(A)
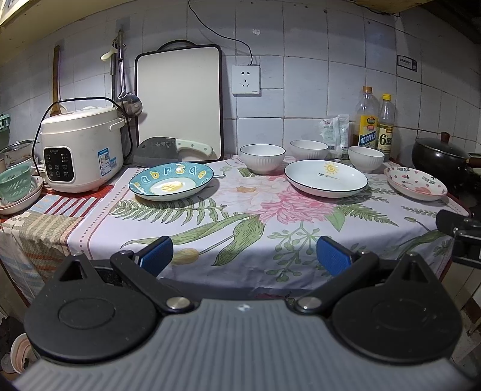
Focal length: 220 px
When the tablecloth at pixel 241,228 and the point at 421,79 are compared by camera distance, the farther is the point at 421,79.
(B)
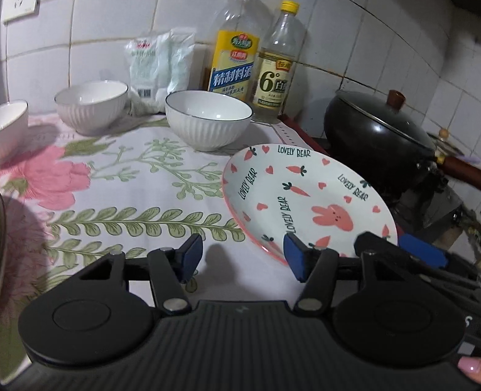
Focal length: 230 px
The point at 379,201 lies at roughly 24.6 centimeters from the camera.
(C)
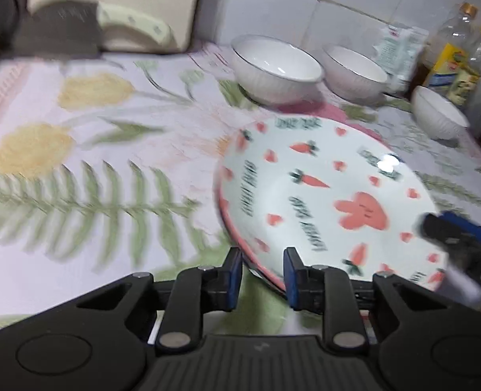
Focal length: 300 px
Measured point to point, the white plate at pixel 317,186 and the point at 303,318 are 11.0 centimeters apart.
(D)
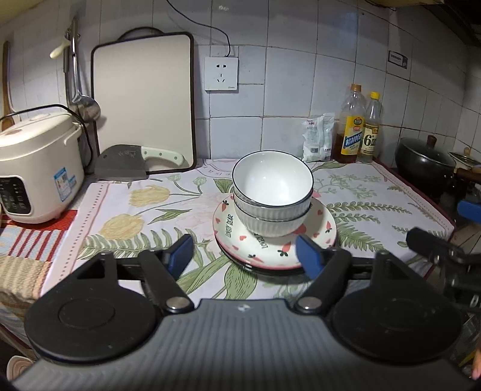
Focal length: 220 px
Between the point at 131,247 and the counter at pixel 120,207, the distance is 12.7 centimeters.
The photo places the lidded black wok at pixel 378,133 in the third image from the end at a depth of 31.1 centimeters.
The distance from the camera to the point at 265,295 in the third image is 20.3 centimeters.
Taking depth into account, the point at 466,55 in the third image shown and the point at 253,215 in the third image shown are 57.2 centimeters apart.
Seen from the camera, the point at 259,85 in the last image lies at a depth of 57.1 centimeters.
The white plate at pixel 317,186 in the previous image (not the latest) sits 24.7 centimeters from the camera.
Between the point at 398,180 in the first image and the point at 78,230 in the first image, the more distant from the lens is the point at 398,180 in the first image.
